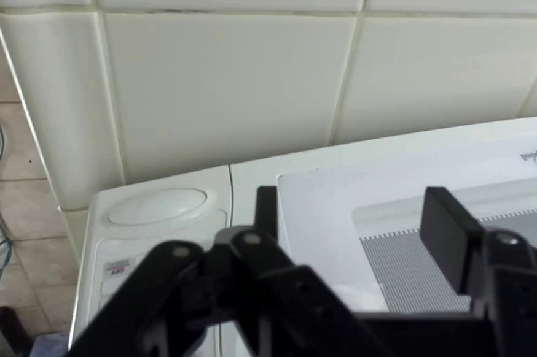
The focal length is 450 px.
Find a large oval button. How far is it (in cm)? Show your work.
Pixel: (157, 205)
Endpoints: (107, 214), (207, 198)
Size in the image = √((207 − 107)² + (214 − 198)²) = 101 px
Physical size ≈ 6.5 cm
Depth = focal length × physical size ÷ size in the image = 450 × 6.5 ÷ 101 = 29.0 cm
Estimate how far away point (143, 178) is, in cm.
33.3
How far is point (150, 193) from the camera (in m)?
0.298
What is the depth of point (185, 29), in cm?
26.1
